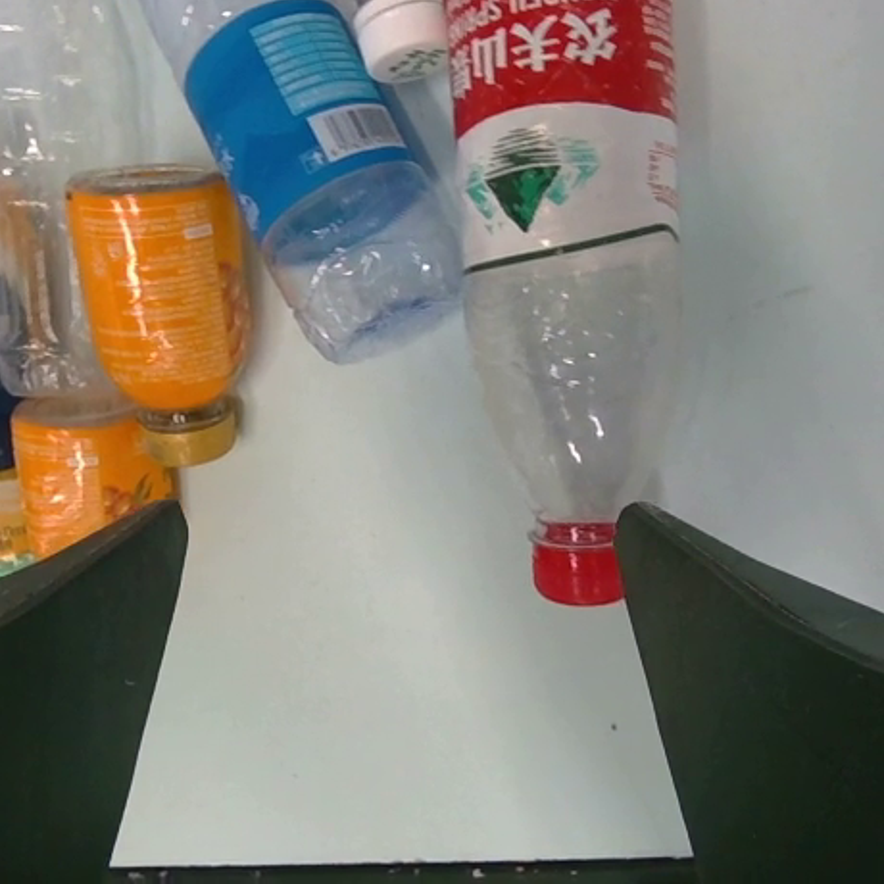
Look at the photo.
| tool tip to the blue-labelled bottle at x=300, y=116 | 0.140 m |
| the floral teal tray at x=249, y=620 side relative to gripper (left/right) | floral teal tray not found |
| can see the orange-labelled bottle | yep |
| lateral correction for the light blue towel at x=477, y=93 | not found |
